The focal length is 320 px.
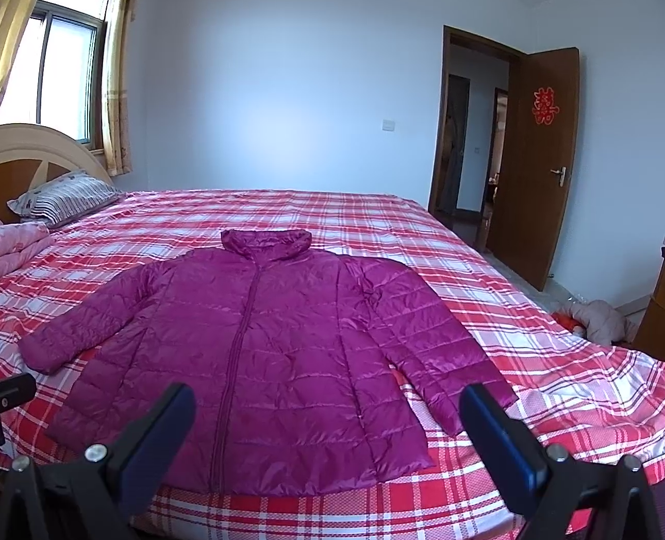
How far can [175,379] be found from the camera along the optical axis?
0.32 metres

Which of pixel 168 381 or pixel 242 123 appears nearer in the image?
pixel 168 381

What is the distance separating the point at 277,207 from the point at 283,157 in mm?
1253

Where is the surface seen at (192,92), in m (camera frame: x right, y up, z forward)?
(-1.090, 1.442, 2.054)

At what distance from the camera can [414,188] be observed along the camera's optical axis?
7.945 feet

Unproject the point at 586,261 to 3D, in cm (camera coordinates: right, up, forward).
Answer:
(168.9, 10.2, 160.0)

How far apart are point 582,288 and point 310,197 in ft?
6.04

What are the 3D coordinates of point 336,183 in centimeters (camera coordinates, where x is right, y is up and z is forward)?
(3.1, 67.4, 238.7)

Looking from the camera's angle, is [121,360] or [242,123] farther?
[242,123]

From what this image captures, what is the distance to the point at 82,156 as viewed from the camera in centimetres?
134.4

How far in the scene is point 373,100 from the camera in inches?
86.22

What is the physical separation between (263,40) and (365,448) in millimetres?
2669

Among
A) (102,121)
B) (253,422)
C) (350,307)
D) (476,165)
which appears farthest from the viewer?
(476,165)

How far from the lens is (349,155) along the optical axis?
7.628 ft

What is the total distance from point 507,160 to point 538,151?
0.41 m

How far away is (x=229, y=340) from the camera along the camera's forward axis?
0.39 m

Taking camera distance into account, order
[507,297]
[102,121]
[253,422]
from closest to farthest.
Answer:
[253,422]
[507,297]
[102,121]

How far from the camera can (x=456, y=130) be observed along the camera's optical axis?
309.1 centimetres

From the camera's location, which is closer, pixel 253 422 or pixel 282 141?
pixel 253 422

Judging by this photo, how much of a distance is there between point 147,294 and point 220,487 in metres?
0.39

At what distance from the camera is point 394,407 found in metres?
0.32

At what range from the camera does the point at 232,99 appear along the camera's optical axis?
83.22 inches

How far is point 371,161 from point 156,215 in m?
1.72
